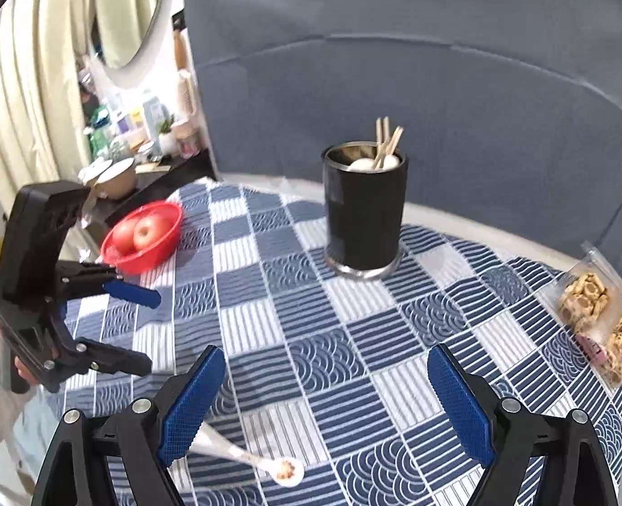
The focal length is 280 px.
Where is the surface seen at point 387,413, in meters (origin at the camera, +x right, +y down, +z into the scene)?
(0.076, 0.160, 0.239)

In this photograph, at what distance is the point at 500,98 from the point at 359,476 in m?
0.512

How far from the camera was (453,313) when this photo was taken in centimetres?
32.1

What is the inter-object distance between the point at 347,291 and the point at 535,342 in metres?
0.277

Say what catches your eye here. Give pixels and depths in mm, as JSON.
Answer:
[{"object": "red bowl", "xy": [142, 239], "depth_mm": 405}]

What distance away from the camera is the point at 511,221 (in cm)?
40.5

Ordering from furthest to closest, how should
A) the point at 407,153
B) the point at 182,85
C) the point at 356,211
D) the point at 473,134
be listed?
the point at 182,85, the point at 407,153, the point at 473,134, the point at 356,211

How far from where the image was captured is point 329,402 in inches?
10.07

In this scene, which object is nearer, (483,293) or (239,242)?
(483,293)

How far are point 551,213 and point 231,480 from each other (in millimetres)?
596

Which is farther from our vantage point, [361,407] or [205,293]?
[205,293]

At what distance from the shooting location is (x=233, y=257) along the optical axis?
1.445 feet

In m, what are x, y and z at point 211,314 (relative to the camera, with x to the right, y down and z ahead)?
(-0.135, 0.081, 0.354)

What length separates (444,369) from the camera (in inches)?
3.65

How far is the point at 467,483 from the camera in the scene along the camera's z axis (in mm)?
165

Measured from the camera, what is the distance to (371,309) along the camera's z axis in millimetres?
342

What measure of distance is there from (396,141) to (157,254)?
1.306 feet

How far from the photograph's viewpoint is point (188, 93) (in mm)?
577
